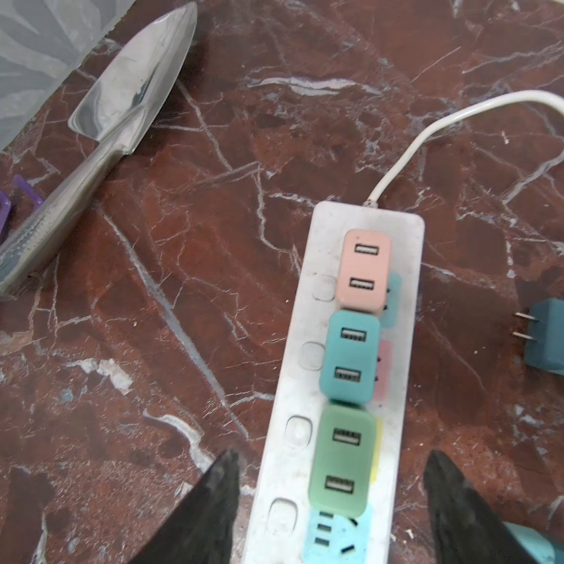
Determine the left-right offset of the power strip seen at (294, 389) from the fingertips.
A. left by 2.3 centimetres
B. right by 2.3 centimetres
A. left by 2.3 centimetres
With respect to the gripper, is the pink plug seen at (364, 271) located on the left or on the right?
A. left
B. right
B. right
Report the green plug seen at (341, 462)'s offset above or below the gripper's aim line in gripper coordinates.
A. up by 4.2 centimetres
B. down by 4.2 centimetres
B. down by 4.2 centimetres
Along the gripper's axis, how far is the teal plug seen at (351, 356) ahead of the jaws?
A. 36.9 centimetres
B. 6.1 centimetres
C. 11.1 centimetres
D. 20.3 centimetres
B. 6.1 centimetres
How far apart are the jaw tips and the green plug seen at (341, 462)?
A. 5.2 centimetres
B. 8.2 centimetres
A. 5.2 centimetres
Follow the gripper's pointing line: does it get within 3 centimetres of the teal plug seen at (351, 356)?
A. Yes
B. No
A. Yes
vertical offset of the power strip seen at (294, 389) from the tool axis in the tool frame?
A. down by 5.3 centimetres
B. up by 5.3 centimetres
A. down by 5.3 centimetres
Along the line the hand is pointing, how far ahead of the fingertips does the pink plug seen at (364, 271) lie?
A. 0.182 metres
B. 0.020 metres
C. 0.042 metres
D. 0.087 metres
D. 0.087 metres
